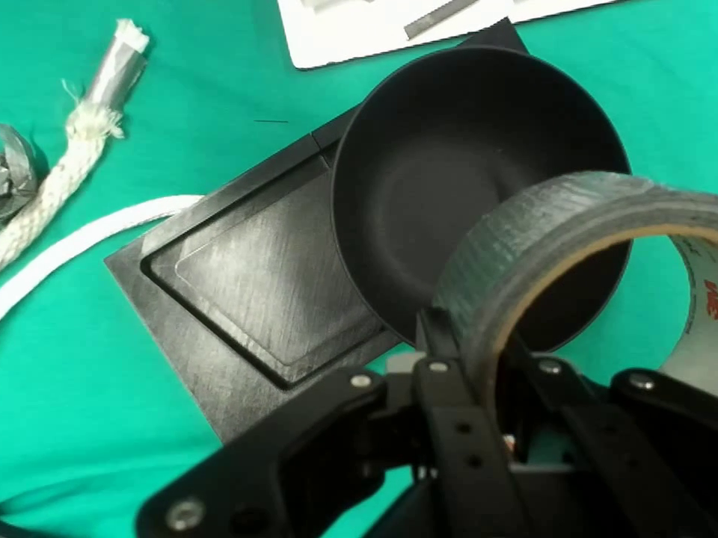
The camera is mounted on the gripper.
The z-distance from the camera to pixel x=511, y=82 is 31.9 centimeters.
Of pixel x=25, y=381 and pixel x=180, y=489, the one with the larger depth is pixel x=25, y=381.
Given pixel x=215, y=511 and pixel x=543, y=143, the farther one from the lens is pixel x=543, y=143.
From the viewpoint of this photo, pixel x=521, y=500 is 7.7 centimeters away.
Seen from the camera, pixel x=393, y=208 lies at a depth of 35.8 centimeters.
